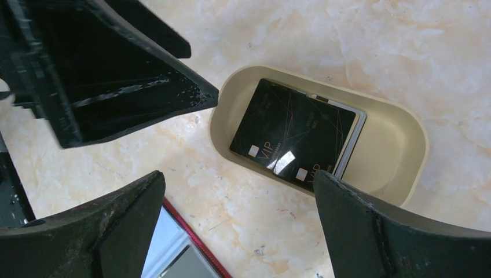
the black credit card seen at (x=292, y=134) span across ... 10.5cm
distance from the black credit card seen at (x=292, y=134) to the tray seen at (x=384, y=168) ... 9.3cm
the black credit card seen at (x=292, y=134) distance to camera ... 25.5cm
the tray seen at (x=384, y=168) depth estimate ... 23.9cm
